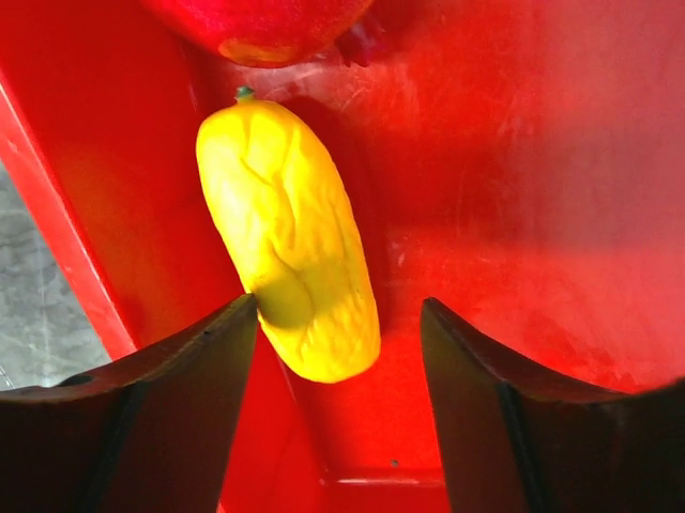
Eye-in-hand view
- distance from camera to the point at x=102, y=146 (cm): 12.1
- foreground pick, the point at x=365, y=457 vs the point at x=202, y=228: point at x=202, y=228
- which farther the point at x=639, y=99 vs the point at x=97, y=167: point at x=639, y=99
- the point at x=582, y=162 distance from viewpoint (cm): 15.9
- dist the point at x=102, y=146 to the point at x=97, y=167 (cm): 0.6
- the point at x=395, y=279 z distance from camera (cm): 19.1
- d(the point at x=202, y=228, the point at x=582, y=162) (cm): 14.8
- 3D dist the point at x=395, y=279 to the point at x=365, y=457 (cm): 12.6
